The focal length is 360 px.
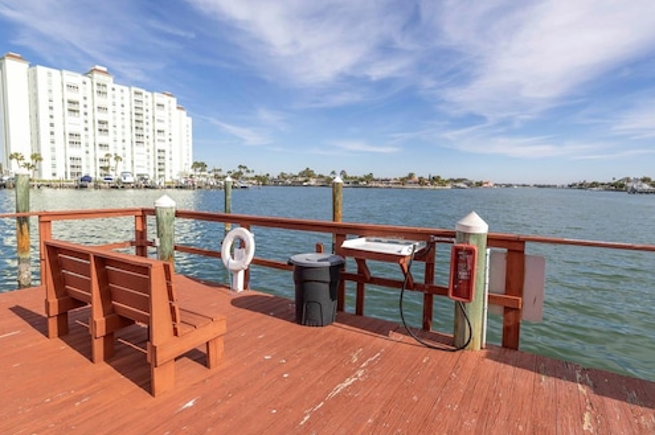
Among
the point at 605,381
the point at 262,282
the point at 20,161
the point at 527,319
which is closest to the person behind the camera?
the point at 605,381

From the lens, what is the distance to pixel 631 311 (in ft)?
26.4

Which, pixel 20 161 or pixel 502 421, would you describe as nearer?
pixel 502 421

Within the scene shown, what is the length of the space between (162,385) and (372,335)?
6.19 ft

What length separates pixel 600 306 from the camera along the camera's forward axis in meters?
8.33

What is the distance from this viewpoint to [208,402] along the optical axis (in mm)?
2302

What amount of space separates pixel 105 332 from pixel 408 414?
2.22 meters

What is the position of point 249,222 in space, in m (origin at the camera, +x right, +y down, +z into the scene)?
(-1.02, 0.07, 4.75)

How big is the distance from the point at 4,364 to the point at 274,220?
270cm

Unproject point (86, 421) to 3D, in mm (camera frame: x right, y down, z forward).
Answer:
(-1365, 1163, 2095)

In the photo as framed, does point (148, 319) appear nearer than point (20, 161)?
Yes

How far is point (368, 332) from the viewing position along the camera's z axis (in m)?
3.56

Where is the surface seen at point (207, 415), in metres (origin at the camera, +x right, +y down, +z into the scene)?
(-0.71, 1.18, 2.16)

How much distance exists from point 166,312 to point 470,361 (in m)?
2.37

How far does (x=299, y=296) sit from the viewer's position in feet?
12.2

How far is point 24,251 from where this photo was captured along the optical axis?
8.47 m

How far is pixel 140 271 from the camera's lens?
92.3 inches

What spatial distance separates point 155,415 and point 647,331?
29.5ft

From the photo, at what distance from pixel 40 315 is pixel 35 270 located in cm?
1080

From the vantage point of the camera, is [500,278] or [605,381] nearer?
[605,381]

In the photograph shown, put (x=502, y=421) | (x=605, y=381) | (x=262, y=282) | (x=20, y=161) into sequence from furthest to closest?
1. (x=20, y=161)
2. (x=262, y=282)
3. (x=605, y=381)
4. (x=502, y=421)

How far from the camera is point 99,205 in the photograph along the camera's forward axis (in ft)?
142

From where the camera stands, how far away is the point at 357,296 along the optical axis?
13.6 ft
